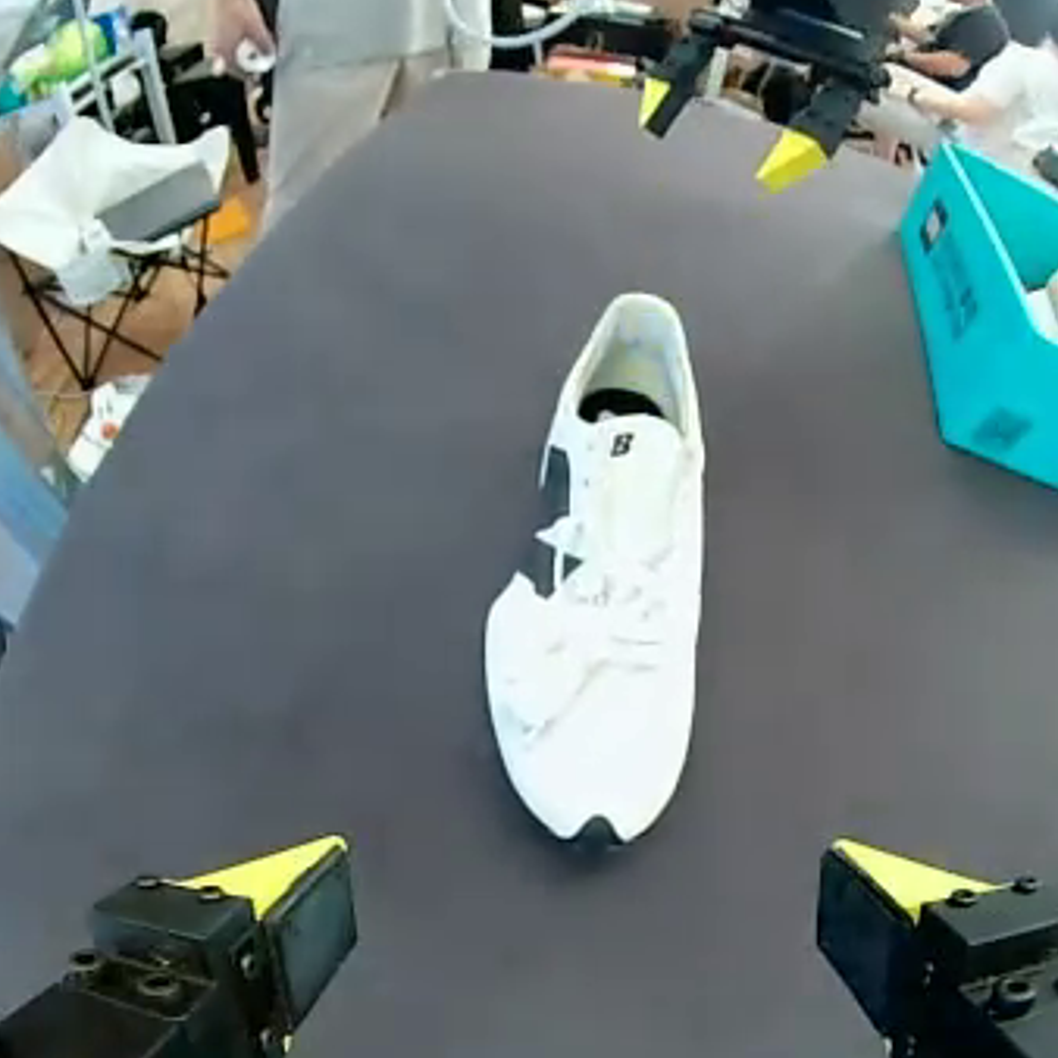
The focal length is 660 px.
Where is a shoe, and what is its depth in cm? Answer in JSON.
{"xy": [608, 580], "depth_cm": 30.4}
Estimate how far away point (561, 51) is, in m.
1.581
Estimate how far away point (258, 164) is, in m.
1.757
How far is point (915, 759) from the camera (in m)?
0.367
